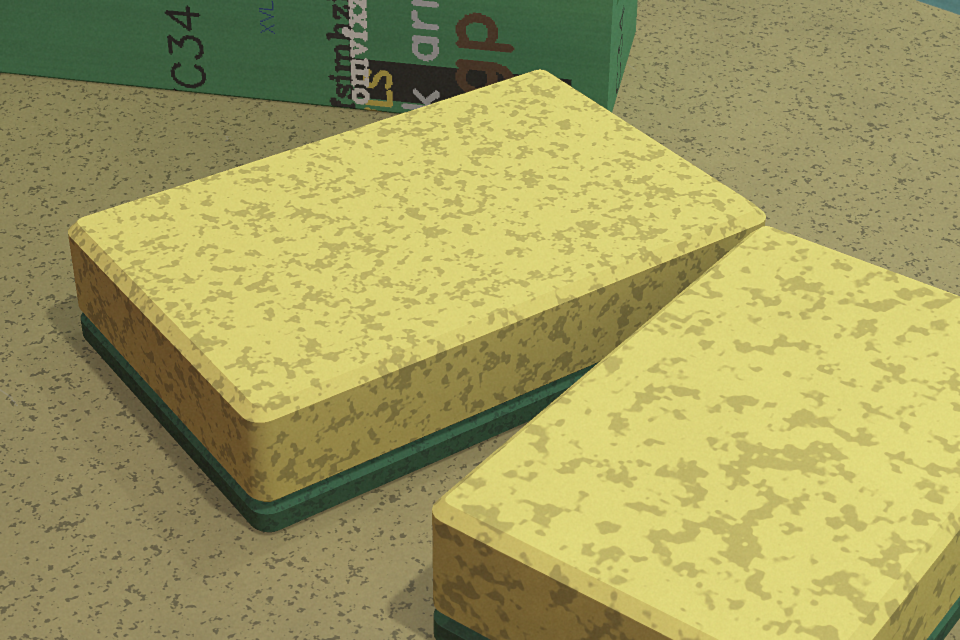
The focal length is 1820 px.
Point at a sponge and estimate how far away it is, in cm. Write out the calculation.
Location: (393, 287)
Endpoints: (131, 389), (737, 193)
Apparent span = √((737 - 131)² + (389 - 193)²) = 637 px
Real span ≈ 12.2 cm
Depth = focal length × real span / apparent span = 1820 × 12.2 / 637 = 34.9 cm
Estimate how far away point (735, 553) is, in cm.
26.6
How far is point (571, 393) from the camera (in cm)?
29.7
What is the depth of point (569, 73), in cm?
41.8
